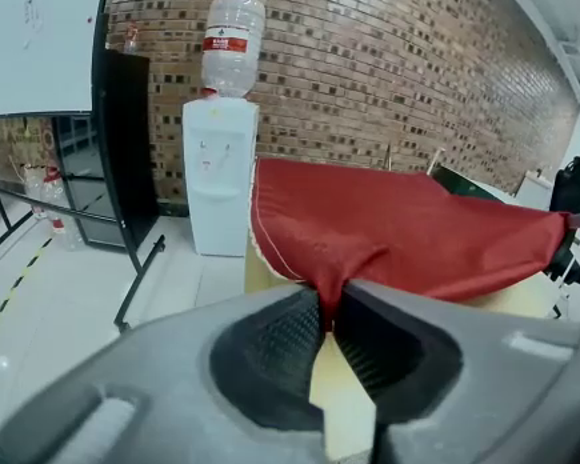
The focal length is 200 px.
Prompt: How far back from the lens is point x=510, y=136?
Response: 1233 mm

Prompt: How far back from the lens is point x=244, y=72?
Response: 711 mm

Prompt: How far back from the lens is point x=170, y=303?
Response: 976 mm

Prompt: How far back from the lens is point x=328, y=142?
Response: 1211 mm

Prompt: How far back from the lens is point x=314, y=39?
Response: 793 mm

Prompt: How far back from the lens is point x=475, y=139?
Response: 1243 mm

